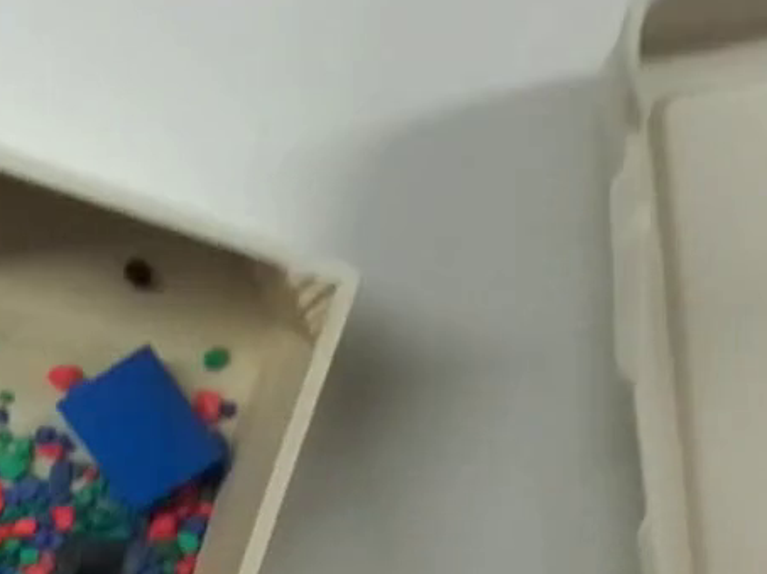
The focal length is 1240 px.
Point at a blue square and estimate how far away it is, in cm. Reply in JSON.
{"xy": [154, 449], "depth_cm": 32.8}
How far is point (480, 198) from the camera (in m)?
0.349
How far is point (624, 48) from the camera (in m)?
0.281
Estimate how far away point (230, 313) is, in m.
0.339
